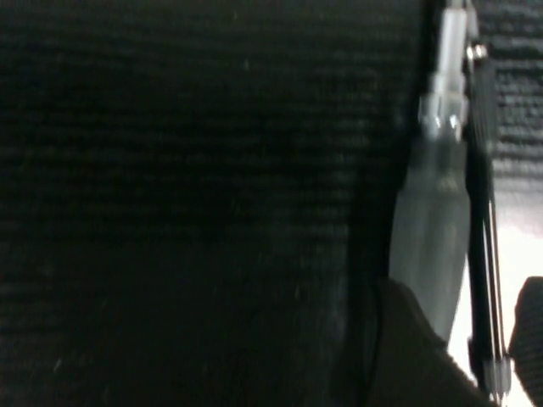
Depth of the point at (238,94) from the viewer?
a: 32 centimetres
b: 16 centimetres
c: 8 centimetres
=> b
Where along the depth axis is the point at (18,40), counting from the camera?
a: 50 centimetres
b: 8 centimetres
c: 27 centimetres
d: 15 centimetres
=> d
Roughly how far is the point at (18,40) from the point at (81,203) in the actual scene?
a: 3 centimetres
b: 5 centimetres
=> b
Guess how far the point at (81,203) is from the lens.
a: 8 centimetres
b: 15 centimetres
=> b
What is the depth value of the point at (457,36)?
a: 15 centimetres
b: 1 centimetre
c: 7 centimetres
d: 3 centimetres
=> a
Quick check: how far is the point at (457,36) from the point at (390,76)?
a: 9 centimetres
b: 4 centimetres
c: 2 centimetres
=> c
